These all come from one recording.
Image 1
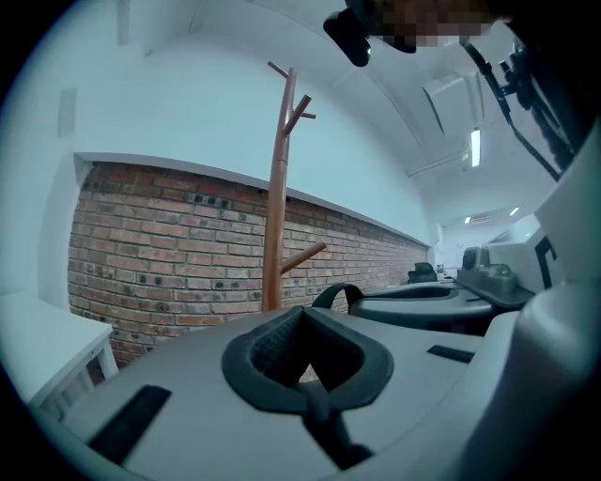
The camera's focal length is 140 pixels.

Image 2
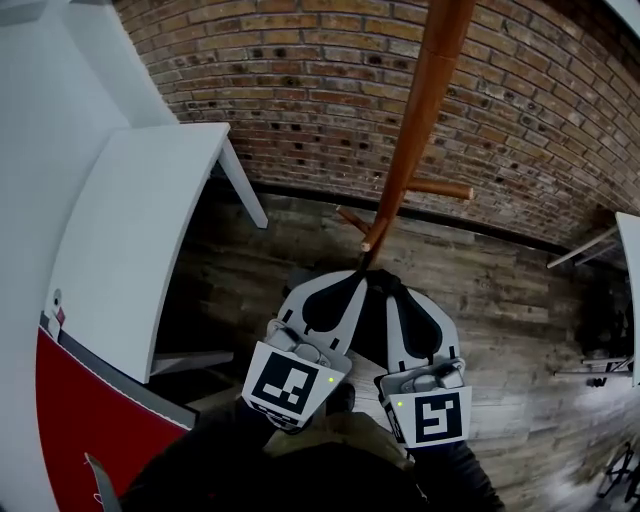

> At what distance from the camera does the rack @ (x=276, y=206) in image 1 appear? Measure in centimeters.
24.3 cm
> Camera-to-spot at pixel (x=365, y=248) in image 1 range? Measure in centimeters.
130.9 cm
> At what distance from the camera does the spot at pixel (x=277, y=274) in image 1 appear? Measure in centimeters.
22.5 cm
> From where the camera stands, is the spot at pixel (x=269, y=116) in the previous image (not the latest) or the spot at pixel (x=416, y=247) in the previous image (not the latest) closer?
the spot at pixel (x=269, y=116) in the previous image (not the latest)
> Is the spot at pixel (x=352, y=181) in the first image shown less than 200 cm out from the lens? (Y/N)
Y
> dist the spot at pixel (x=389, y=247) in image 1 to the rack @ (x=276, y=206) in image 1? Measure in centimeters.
181.1 cm
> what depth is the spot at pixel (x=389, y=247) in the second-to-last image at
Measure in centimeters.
162.2 cm
